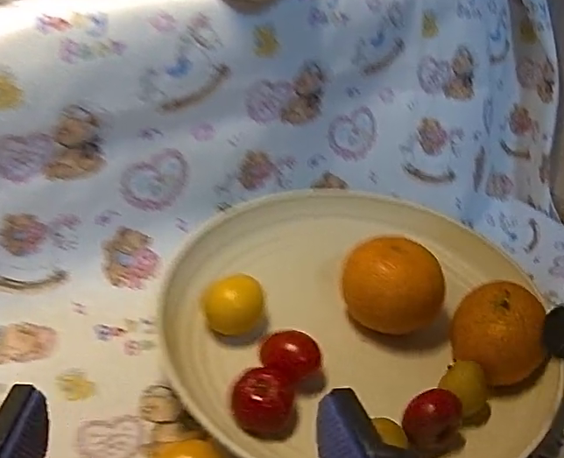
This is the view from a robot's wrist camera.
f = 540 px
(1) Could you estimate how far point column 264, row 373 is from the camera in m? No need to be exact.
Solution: 0.21 m
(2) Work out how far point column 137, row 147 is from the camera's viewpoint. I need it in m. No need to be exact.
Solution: 0.25 m
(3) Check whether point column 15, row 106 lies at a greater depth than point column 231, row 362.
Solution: no
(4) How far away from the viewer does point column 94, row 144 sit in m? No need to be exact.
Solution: 0.24 m
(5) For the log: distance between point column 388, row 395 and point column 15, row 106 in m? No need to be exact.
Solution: 0.21 m
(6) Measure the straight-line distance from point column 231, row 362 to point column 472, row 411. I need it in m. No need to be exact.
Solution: 0.11 m
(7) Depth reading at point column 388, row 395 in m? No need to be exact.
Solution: 0.23 m
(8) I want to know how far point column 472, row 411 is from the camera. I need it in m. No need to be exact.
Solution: 0.21 m
